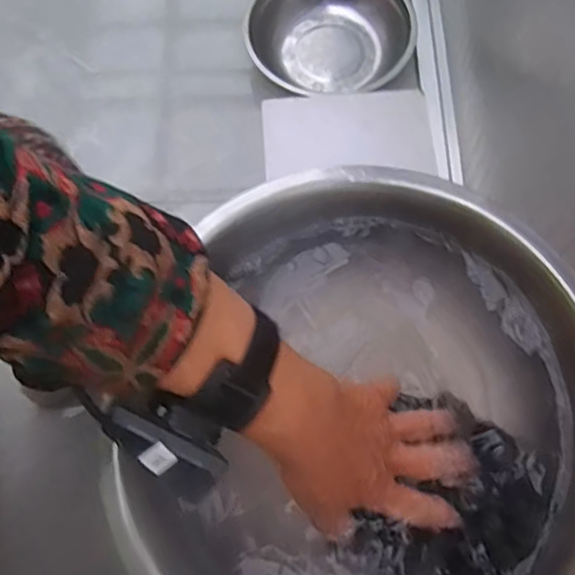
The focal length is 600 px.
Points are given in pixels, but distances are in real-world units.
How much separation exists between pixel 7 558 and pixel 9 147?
0.66m

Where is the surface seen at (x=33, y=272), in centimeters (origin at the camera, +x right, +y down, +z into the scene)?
(-10.0, -0.6, 24.4)

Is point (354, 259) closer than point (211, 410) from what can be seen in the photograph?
No

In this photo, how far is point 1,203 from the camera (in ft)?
0.76

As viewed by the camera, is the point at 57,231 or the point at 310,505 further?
the point at 310,505

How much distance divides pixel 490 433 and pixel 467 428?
0.054ft

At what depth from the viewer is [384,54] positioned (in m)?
0.96

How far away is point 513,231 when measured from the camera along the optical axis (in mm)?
425

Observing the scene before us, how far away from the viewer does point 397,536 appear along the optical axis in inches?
15.98

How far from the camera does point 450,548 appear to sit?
40.6 centimetres

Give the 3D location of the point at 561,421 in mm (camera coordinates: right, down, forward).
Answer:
(196, 95, 427)

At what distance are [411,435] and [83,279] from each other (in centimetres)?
27.1

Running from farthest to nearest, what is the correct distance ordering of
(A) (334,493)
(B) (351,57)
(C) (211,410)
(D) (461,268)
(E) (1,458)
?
(B) (351,57) > (E) (1,458) > (D) (461,268) > (A) (334,493) > (C) (211,410)

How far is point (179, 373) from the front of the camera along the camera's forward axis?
29.9 centimetres

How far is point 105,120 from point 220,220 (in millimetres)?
650

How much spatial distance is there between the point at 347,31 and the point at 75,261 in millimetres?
861

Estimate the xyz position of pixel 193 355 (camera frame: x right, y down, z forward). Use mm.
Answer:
(-45, 32, 296)

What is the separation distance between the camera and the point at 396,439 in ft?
1.38

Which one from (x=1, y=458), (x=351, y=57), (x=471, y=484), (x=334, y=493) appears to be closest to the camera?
(x=334, y=493)

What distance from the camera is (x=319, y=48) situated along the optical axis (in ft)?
3.18

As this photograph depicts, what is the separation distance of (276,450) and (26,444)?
1.832ft

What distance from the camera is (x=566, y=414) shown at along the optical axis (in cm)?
43.0

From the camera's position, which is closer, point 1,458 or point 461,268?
point 461,268
